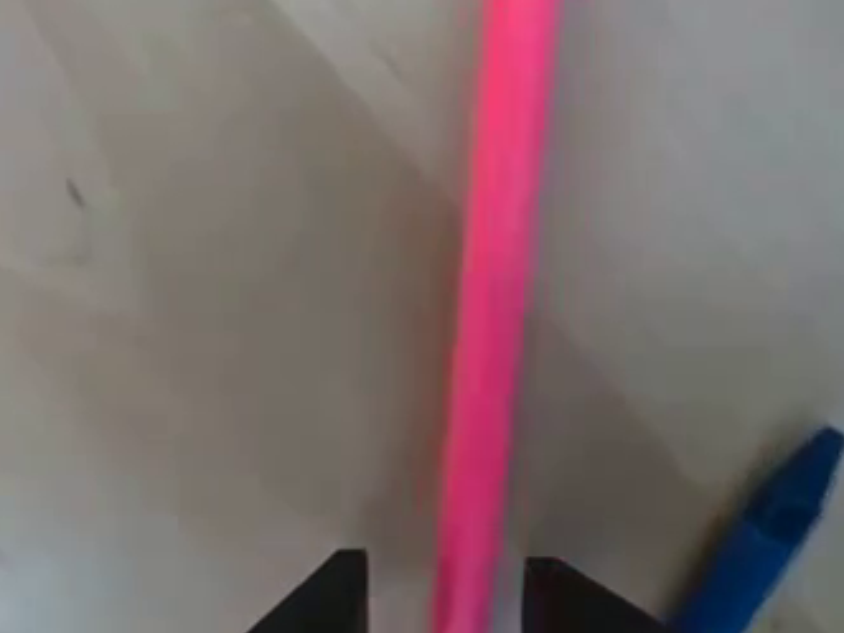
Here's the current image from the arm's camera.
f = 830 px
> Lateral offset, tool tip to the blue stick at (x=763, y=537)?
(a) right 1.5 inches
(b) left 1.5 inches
(a) right 1.5 inches
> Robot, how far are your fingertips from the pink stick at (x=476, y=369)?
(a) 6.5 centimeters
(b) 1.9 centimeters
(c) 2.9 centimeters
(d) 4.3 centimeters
(c) 2.9 centimeters
